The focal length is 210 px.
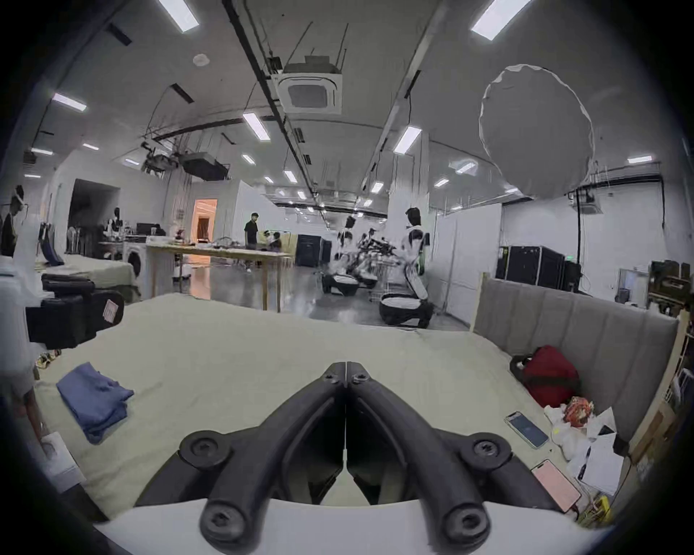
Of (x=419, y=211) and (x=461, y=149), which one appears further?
(x=461, y=149)

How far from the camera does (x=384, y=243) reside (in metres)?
2.371

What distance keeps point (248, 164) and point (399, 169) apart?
19.665 feet

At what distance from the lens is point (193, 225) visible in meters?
6.151

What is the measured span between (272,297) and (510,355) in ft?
10.891

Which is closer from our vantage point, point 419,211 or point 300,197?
point 419,211

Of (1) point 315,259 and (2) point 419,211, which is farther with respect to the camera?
(1) point 315,259

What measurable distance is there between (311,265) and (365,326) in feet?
22.632

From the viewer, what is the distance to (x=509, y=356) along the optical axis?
0.710 metres

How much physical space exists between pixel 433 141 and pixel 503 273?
16.120 ft

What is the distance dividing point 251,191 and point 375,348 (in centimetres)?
788.7

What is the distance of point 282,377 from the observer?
52.2 cm

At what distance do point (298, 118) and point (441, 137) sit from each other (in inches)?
180.97

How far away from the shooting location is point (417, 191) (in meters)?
5.631

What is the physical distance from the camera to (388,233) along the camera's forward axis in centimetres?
591.2

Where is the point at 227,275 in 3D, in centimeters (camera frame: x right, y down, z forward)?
(-313.8, -6.3, 479.0)

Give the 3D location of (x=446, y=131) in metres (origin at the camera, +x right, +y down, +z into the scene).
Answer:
(3.010, -4.404, 4.699)

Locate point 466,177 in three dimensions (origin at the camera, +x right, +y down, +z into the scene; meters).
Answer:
(4.797, -4.020, 6.766)

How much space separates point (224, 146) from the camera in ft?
19.797

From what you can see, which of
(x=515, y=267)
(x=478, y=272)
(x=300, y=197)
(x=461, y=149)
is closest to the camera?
(x=478, y=272)

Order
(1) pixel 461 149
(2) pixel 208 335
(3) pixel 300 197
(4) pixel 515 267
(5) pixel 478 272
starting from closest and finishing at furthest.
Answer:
(2) pixel 208 335 → (5) pixel 478 272 → (4) pixel 515 267 → (1) pixel 461 149 → (3) pixel 300 197

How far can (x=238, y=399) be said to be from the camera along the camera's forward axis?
0.389 meters

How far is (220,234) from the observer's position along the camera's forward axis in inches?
243.34
